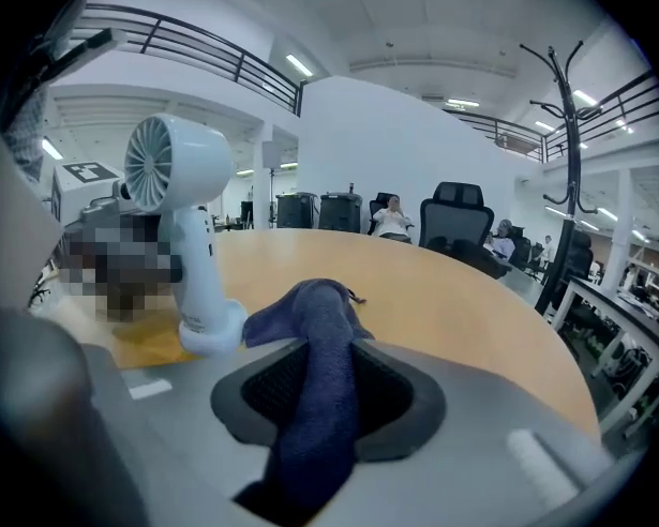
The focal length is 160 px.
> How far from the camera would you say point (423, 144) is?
Somewhere near 1759 millimeters.
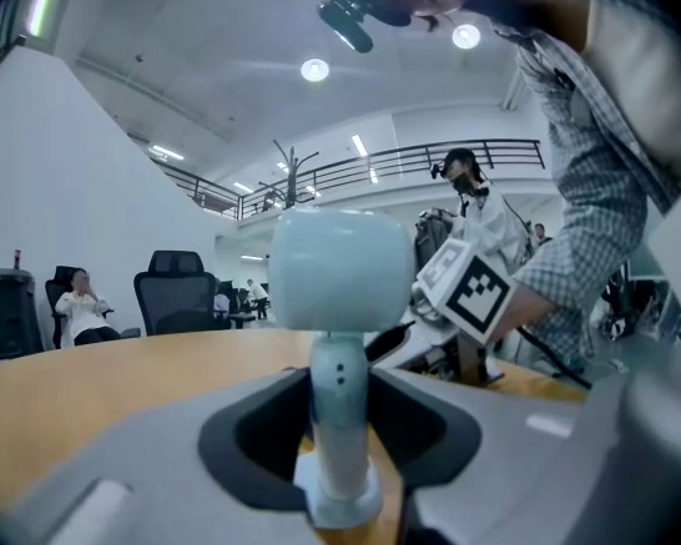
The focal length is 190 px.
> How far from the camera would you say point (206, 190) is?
Somewhere near 3545 millimeters.
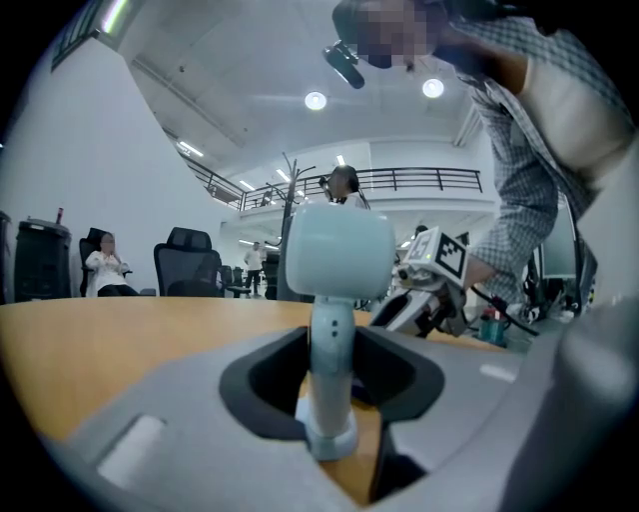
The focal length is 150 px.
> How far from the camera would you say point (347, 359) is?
Somewhere near 86 millimeters.
